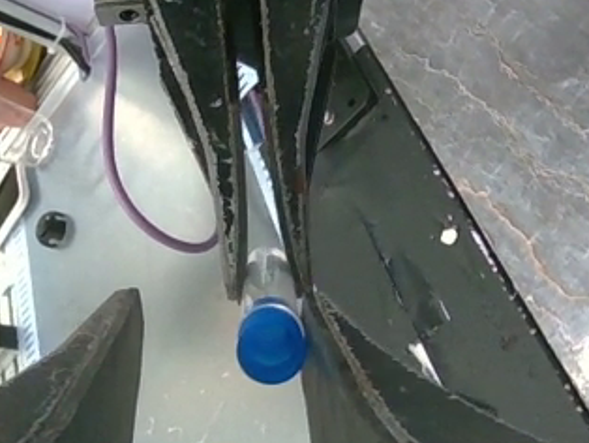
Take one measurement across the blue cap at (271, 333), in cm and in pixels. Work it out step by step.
True span ≈ 1.6 cm
Edge pixels: (271, 301), (271, 383)
Span in pixels = 383 - 301 = 82 px
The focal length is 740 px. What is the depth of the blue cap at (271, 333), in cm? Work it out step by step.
Depth = focal length · true span / span in pixels = 740 · 1.6 / 82 = 14.4 cm
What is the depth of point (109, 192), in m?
0.743
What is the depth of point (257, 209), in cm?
18.1
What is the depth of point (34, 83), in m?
0.962
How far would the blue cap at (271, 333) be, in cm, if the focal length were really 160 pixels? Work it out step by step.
Depth = focal length · true span / span in pixels = 160 · 1.6 / 82 = 3.1 cm
